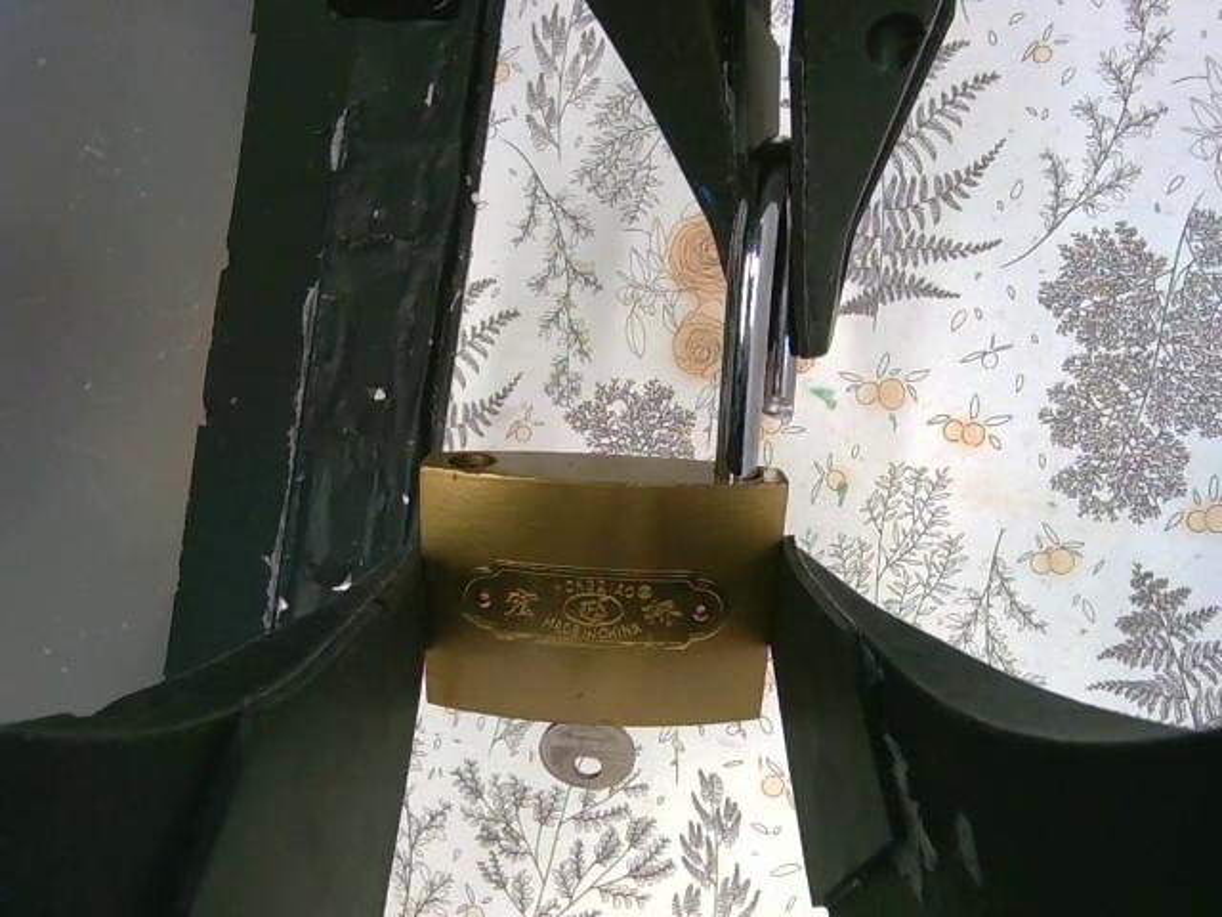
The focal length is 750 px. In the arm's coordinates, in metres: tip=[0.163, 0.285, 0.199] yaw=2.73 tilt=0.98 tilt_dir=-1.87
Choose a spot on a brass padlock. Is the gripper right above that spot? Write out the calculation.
Brass padlock: at (600, 583)
Going straight down, the gripper lands at: (604, 563)
Offset right in the image ≈ 0.001 m
Offset up in the image ≈ -0.003 m
Image right, in the arm's axes = (cos(yaw), sin(yaw)) = (cos(2.73), sin(2.73)) = (-0.916, 0.400)
Image up, in the arm's axes = (-sin(yaw), cos(yaw)) = (-0.400, -0.916)
Move = offset right × image right + offset up × image up = 0.001 × (-0.916, 0.400) + (-0.003) × (-0.400, -0.916) = (0.000, 0.003) m
New position = tip + move = (0.163, 0.285) + (0.000, 0.003) = (0.163, 0.288) m
Distance to move = √(0.000² + 0.003²) = 0.003 m
Lined up (within 0.02 m)? 0.003 < 0.02, so yes
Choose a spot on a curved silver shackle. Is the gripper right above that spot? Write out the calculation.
Curved silver shackle: at (757, 352)
Going straight down, the gripper lands at: (604, 563)
Offset right in the image ≈ 0.030 m
Offset up in the image ≈ 0.038 m
Image right, in the arm's axes = (cos(yaw), sin(yaw)) = (cos(2.73), sin(2.73)) = (-0.916, 0.400)
Image up, in the arm's axes = (-sin(yaw), cos(yaw)) = (-0.400, -0.916)
Move = offset right × image right + offset up × image up = 0.030 × (-0.916, 0.400) + 0.038 × (-0.400, -0.916) = (-0.043, -0.023) m
New position = tip + move = (0.163, 0.285) + (-0.043, -0.023) = (0.120, 0.262) m
Distance to move = √((-0.043)² + (-0.023)²) = 0.049 m
Lined up (within 0.02 m)? 0.049 ≥ 0.02, so no
